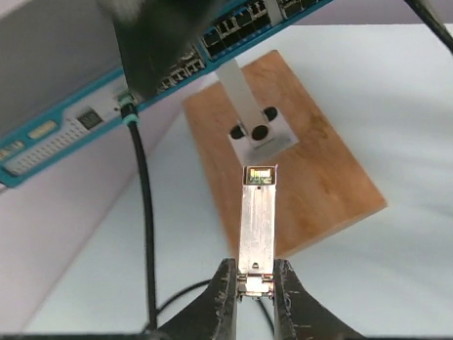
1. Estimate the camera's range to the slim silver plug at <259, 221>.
The depth of the slim silver plug at <259, 221> is 14.0 cm.
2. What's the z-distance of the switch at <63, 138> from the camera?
The z-distance from the camera to the switch at <63, 138> is 32.6 cm.
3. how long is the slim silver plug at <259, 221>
Measured along its longest side, the slim silver plug at <259, 221> is about 5.0 cm.
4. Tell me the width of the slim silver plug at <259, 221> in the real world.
The slim silver plug at <259, 221> has a width of 1.2 cm.
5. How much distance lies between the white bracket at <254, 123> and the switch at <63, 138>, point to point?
The switch at <63, 138> lies at a distance from the white bracket at <254, 123> of about 28.6 cm.
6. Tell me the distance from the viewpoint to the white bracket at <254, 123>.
The white bracket at <254, 123> appears at a camera distance of 55.3 cm.
